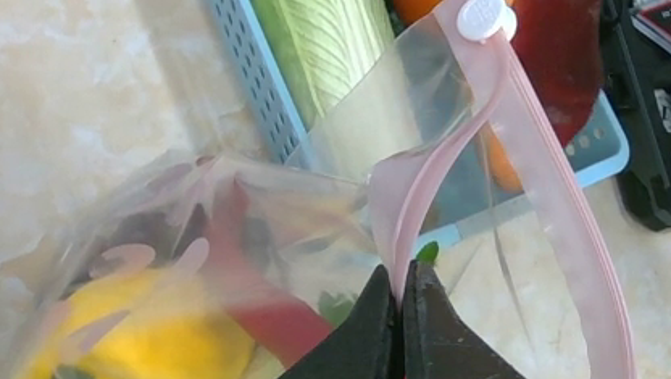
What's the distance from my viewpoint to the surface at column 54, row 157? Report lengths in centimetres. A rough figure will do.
42 cm
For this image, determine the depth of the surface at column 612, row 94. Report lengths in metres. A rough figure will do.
0.51 m
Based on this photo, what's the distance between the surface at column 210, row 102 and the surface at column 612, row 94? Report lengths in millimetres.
293 mm
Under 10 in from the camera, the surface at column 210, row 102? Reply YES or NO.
NO
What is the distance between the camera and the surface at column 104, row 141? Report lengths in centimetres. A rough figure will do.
43 cm
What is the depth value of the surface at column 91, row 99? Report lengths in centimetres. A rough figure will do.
43 cm
